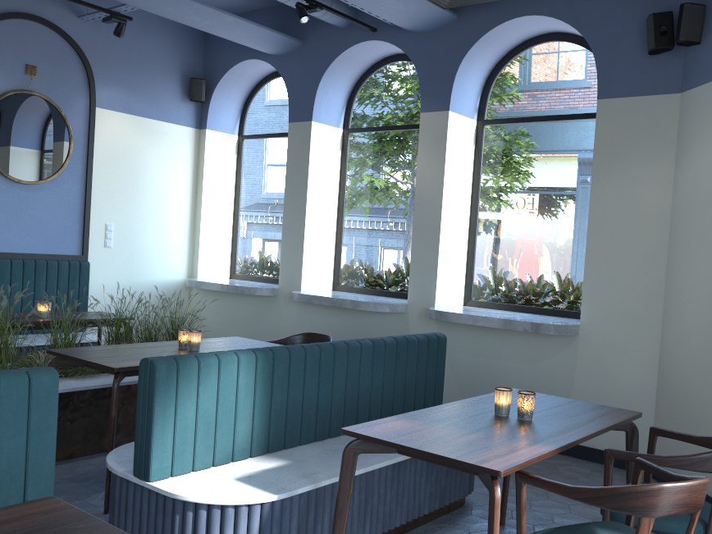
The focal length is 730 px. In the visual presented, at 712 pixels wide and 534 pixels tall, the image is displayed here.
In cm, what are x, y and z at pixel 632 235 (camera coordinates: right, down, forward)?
(199, -23, 519)

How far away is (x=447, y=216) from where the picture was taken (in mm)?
6298

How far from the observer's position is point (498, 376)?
19.2 feet

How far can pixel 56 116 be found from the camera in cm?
697

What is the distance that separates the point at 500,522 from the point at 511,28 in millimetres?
3982

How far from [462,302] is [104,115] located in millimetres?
4020

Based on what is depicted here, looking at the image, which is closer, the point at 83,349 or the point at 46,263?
the point at 83,349

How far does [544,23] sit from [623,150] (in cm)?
137

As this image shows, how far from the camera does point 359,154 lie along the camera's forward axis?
745cm

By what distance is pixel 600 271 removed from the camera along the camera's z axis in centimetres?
533

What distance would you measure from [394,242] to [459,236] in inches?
33.9

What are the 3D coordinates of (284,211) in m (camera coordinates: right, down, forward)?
(-0.73, -0.57, 7.42)

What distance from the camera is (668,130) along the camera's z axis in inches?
199

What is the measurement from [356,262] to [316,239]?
47 centimetres

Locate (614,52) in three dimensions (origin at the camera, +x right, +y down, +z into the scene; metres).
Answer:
(1.90, -1.57, 5.31)

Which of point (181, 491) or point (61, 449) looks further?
point (61, 449)

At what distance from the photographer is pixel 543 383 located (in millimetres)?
5596

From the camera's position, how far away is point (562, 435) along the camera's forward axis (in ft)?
9.54

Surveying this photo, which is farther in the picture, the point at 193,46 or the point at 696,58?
the point at 193,46

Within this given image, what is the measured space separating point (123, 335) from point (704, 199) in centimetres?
424

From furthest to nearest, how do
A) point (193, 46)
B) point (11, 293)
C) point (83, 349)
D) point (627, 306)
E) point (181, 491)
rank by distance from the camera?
point (193, 46) > point (11, 293) > point (627, 306) > point (83, 349) > point (181, 491)

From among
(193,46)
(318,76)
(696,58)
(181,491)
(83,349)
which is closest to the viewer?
(181,491)

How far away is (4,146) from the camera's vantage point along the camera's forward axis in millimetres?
6625
